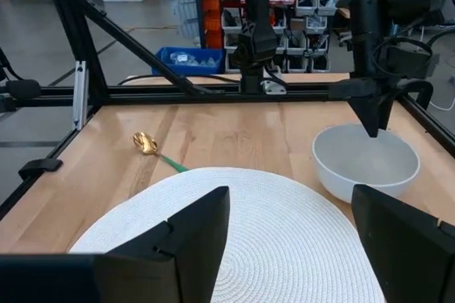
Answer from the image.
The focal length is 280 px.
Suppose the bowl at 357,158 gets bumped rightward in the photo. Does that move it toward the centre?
No
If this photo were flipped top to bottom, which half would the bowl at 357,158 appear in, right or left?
Right
